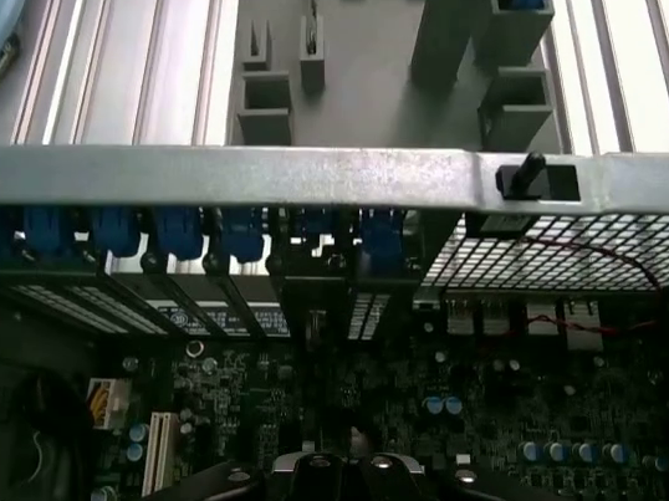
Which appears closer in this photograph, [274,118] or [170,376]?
[170,376]

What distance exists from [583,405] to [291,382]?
0.15m

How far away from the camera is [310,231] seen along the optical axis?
151mm

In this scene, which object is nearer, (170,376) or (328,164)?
(328,164)

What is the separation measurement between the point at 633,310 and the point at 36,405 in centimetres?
27.9

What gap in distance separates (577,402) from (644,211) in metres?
0.16

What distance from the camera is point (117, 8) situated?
365 mm

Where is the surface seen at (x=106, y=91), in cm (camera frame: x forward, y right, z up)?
(33.7, -15.8, 11.0)

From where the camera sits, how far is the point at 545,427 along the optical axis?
0.789 ft

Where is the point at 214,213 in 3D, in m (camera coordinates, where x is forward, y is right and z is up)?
(0.148, -0.036, 0.011)

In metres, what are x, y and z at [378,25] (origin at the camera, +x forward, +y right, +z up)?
(0.353, 0.031, 0.159)

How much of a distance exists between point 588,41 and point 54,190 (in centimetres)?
37.0

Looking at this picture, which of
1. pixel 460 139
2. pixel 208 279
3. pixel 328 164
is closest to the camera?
pixel 328 164

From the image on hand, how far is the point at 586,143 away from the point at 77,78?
0.35 meters

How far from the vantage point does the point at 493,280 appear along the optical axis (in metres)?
0.21

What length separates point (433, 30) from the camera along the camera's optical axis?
0.29 metres

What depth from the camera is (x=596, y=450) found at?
236 mm

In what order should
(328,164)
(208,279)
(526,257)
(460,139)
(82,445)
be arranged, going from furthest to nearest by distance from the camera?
(460,139)
(82,445)
(526,257)
(208,279)
(328,164)

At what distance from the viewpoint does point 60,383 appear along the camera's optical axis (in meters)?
0.20

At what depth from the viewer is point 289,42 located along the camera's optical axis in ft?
1.13

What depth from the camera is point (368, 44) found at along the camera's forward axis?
0.35 meters

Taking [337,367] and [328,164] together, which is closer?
[328,164]
